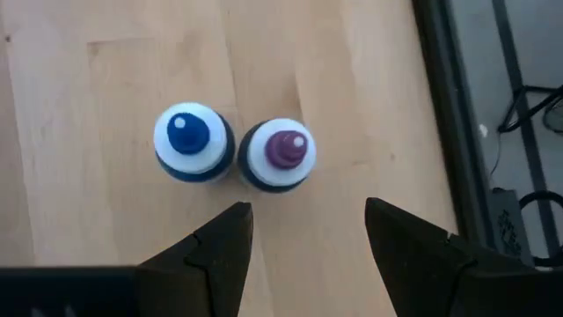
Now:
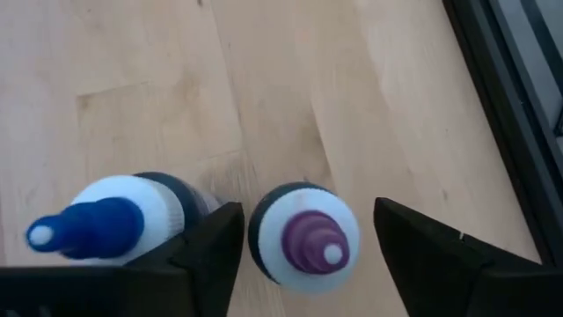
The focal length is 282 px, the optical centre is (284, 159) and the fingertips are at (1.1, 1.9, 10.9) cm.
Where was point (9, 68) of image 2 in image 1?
[20, 7]
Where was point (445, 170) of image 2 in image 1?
[395, 138]
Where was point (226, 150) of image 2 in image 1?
[221, 103]
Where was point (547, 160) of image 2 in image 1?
[468, 141]
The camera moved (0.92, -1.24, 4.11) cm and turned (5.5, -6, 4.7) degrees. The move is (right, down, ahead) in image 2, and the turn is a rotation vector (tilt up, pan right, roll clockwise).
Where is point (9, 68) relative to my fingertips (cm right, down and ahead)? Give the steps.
In image 1: (20, 7)
Lens distortion: small
With the camera's turn undone = (20, 7) rotated by (-5.5, 6, -4.7) degrees = (71, 69)
Disparity in x = 71 - 9 = 62 px
Pixels from centre = 71 - 284 = -213 px
Depth = (focal length * move right - pixels from centre * move ahead) / disparity = (282 * 0.92 - (-213) * 4.11) / 62 = (259.44 - (-875.43)) / 62 = 1134.87 / 62 = 18.3 cm
Right of the camera ≈ -18.1 cm
Down from the camera ≈ -6.0 cm
From the fingertips = (right, down, depth) - fingertips = (-18.1, -6.0, 18.3) - (1.1, 1.9, 10.9) = (-19.2, -7.9, 7.4) cm
Between the fingers? no
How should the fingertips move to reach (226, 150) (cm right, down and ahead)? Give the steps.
In image 1: (221, 103)
Lens distortion: small
With the camera's turn undone = (221, 103) rotated by (-5.5, 6, -4.7) degrees = (249, 135)
Disparity in x = 249 - 226 = 23 px
Pixels from centre = 249 - 284 = -35 px
Depth = (focal length * move right - pixels from centre * move ahead) / disparity = (282 * 0.92 - (-35) * 4.11) / 23 = (259.44 - (-143.85)) / 23 = 403.29 / 23 = 17.5 cm
Right of the camera = (x - centre x) * depth / focal length = (226 - 284) * 17.5 / 282 = -3.6 cm
Down from the camera = (y - centre y) * depth / focal length = (150 - 159) * 17.5 / 282 = -0.6 cm
From the fingertips = (right, down, depth) - fingertips = (-3.6, -0.6, 17.5) - (1.1, 1.9, 10.9) = (-4.7, -2.5, 6.6) cm
Between the fingers? no
